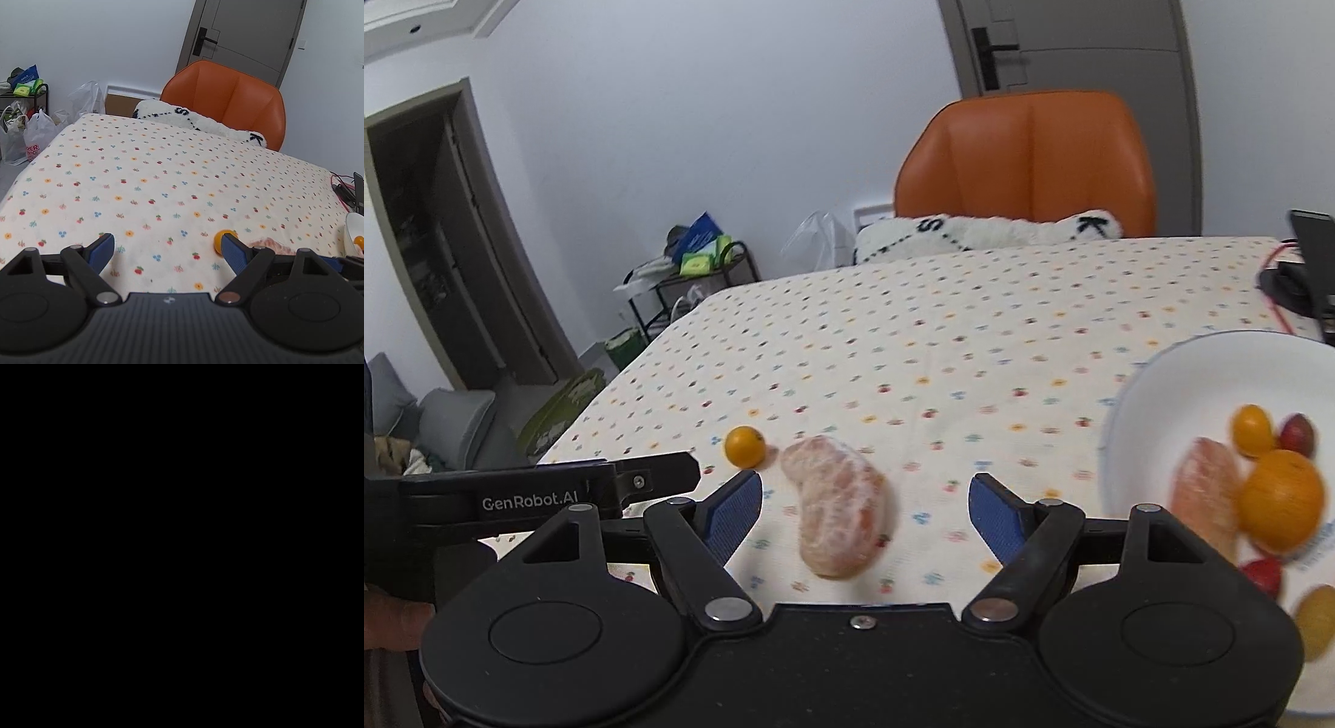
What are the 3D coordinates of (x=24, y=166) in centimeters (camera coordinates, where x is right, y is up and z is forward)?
(-113.4, 12.2, 119.3)

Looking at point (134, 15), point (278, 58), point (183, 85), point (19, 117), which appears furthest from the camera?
point (278, 58)

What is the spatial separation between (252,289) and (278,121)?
2.373 ft

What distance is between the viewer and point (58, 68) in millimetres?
1239

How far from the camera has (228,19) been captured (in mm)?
1182

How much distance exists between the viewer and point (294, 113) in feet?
4.42

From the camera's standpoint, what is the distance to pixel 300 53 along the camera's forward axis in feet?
4.07

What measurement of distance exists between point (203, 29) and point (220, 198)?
1.49 m

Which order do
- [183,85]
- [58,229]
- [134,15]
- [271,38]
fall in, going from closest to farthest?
[58,229]
[183,85]
[134,15]
[271,38]

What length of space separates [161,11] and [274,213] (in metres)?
1.54

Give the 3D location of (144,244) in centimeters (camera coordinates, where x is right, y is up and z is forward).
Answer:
(-3.3, -5.7, 18.2)

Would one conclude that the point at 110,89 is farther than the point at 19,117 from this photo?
Yes

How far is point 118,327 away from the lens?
4.4cm

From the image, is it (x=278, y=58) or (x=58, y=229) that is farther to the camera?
(x=278, y=58)

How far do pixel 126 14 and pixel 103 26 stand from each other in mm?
185

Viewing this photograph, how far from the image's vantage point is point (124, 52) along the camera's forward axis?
128.0 cm

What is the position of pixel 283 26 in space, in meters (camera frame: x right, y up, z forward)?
(0.859, 1.273, 1.206)

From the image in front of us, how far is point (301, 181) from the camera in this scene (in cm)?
40.2

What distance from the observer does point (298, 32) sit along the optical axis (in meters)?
1.21

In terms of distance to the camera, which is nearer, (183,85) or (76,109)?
(183,85)

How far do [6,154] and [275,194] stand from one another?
5.363 feet

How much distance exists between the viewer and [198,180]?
0.951ft

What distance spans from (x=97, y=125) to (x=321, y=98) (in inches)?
54.42
